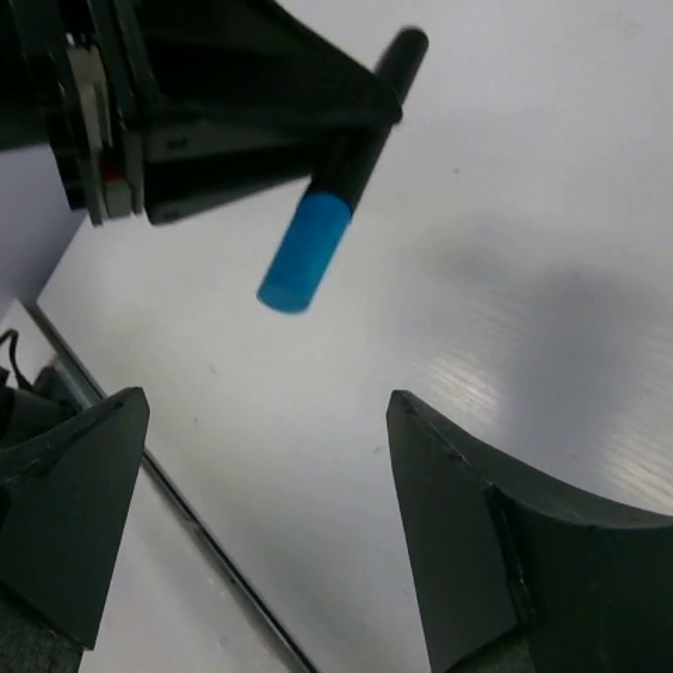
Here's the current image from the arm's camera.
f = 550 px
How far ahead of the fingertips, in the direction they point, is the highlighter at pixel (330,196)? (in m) 0.055 m
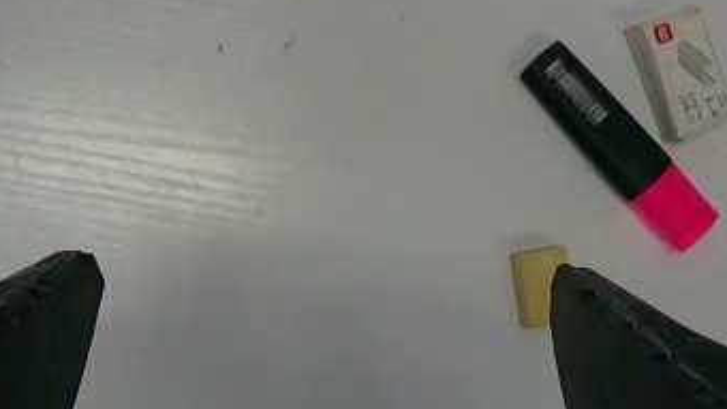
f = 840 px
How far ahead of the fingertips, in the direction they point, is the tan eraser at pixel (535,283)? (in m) 0.109 m
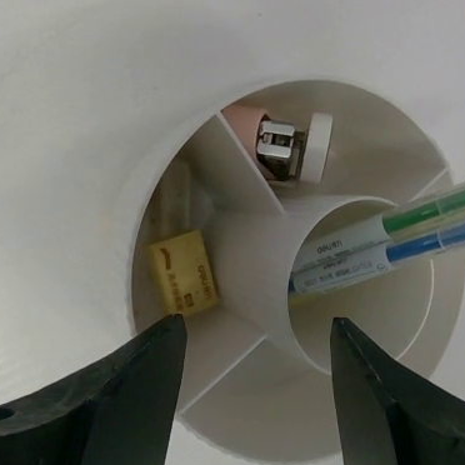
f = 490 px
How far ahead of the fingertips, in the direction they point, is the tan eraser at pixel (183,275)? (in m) 0.041 m
